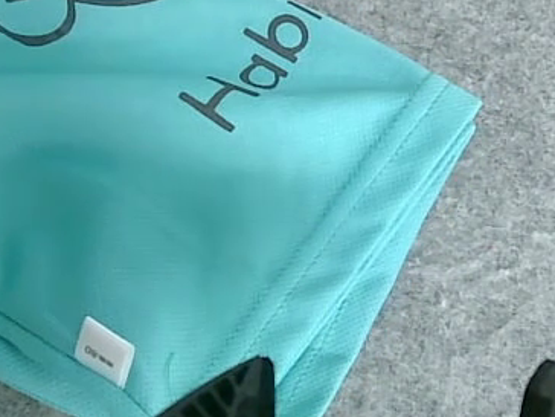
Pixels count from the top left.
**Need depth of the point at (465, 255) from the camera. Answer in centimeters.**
22.3 cm

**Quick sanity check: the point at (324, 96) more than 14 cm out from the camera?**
yes

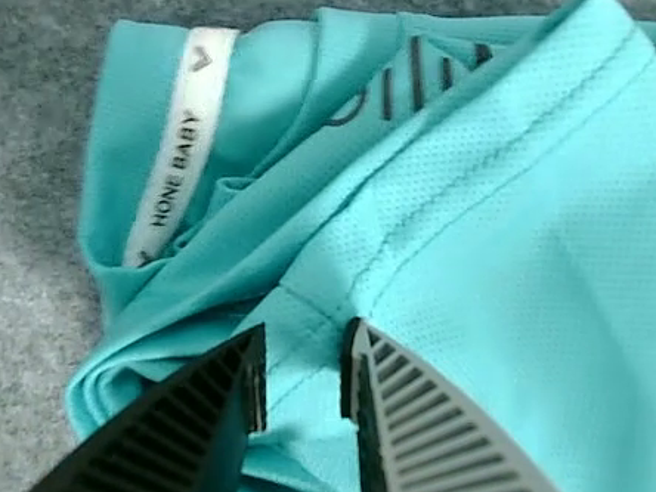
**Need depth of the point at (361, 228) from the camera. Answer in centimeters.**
13.0 cm

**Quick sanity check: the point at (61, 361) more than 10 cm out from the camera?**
yes

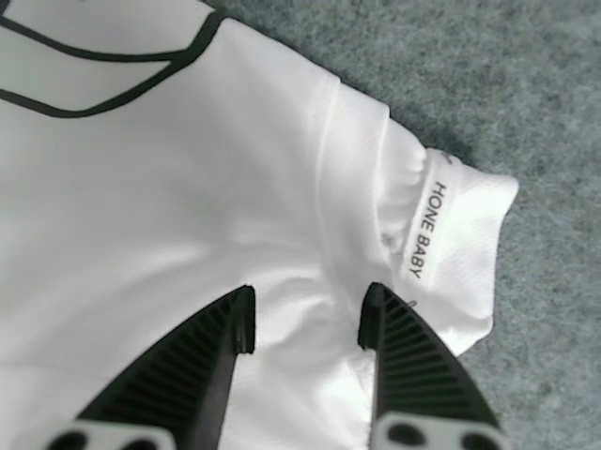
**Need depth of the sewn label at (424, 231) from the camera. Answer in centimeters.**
13.6 cm

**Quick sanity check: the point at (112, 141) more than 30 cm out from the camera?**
no

